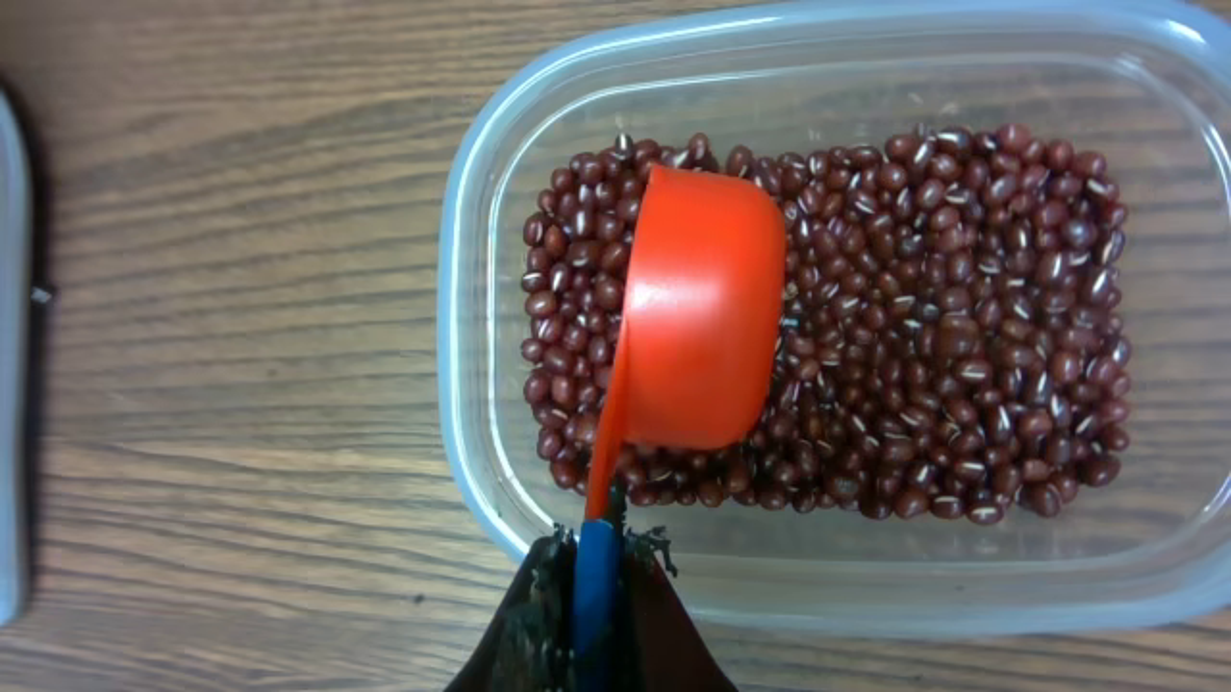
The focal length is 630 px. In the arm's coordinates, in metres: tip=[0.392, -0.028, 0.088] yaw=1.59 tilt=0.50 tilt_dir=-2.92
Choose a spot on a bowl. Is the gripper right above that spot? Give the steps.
Bowl: pixel (801, 75)
Where the gripper would land: (638, 499)
Gap right in the picture ~ 0.047 m
Gap up in the picture ~ 0.123 m
Picture right, in the arm's axes = (cos(yaw), sin(yaw)) = (cos(1.59), sin(1.59)) = (-0.019, 1.000)
Picture up, in the arm's axes = (-sin(yaw), cos(yaw)) = (-1.000, -0.019)
Move = gap right * picture right + gap up * picture up = 0.047 * (-0.019, 1.000) + 0.123 * (-1.000, -0.019) = (-0.124, 0.045) m
Goal = tip + move = (0.392, -0.028) + (-0.124, 0.045) = (0.268, 0.017) m
Length of the move = sqrt((-0.124)**2 + 0.045**2) = 0.132 m
Lined up (within 0.02 m)? 0.132 >= 0.02, so no
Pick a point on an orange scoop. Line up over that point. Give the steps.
Orange scoop: pixel (703, 287)
Where the gripper would land: (638, 499)
Gap right in the picture ~ 0.015 m
Gap up in the picture ~ 0.046 m
Picture right, in the arm's axes = (cos(yaw), sin(yaw)) = (cos(1.59), sin(1.59)) = (-0.019, 1.000)
Picture up, in the arm's axes = (-sin(yaw), cos(yaw)) = (-1.000, -0.019)
Move = gap right * picture right + gap up * picture up = 0.015 * (-0.019, 1.000) + 0.046 * (-1.000, -0.019) = (-0.046, 0.014) m
Goal = tip + move = (0.392, -0.028) + (-0.046, 0.014) = (0.346, -0.014) m
Length of the move = sqrt((-0.046)**2 + 0.014**2) = 0.048 m
Lined up before the move (within 0.02 m)? 0.048 >= 0.02, so no
